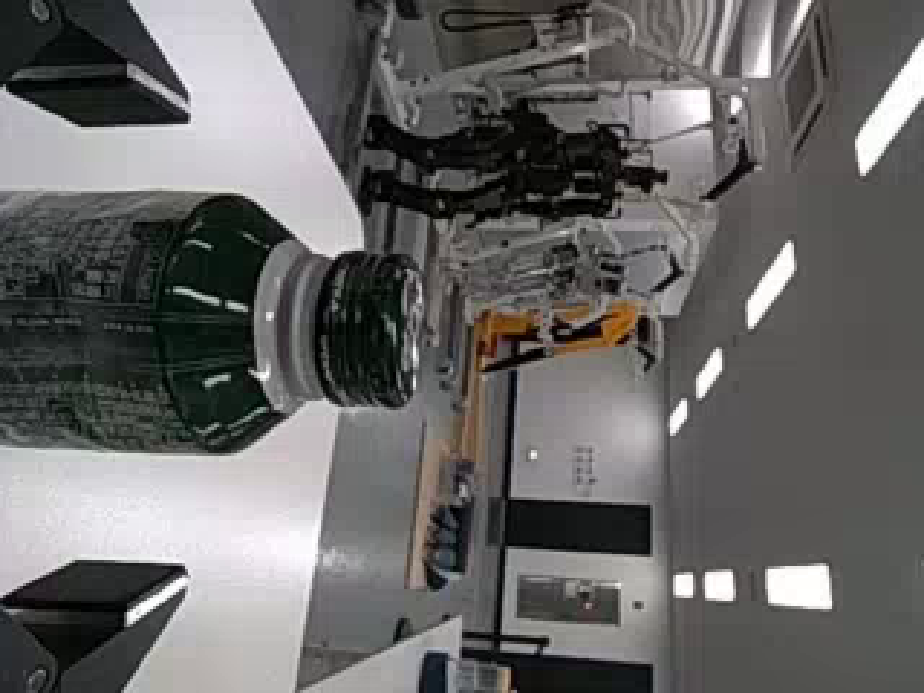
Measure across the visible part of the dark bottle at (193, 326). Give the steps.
Actual span ≈ 5.8 cm
Opposite edges: (193, 194), (193, 451)
Span in pixels = 451 - 194 = 257 px
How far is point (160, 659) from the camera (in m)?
0.257
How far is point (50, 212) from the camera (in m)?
0.140
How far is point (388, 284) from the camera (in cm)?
14.1
